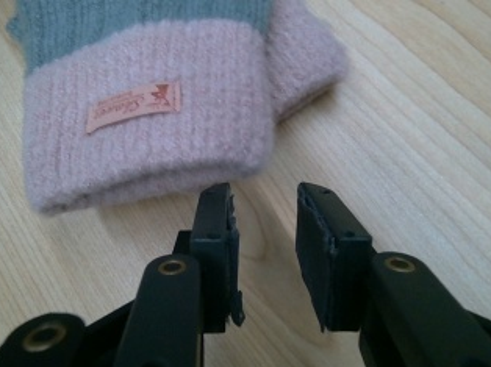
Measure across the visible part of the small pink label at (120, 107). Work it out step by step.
True size ~ 3.0 cm
Opposite edges: (88, 116), (180, 93)
Size in pixels = sqrt((180 - 88)**2 + (116 - 93)**2) = 95 px
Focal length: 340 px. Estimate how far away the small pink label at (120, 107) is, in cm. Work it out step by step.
Distance = focal length * true size / size in pixels = 340 * 3.0 / 95 = 10.7 cm
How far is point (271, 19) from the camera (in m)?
0.124
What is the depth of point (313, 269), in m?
0.083
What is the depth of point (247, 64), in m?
0.111
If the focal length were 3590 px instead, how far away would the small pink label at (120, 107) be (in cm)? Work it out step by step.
Distance = focal length * true size / size in pixels = 3590 * 3.0 / 95 = 113.4 cm
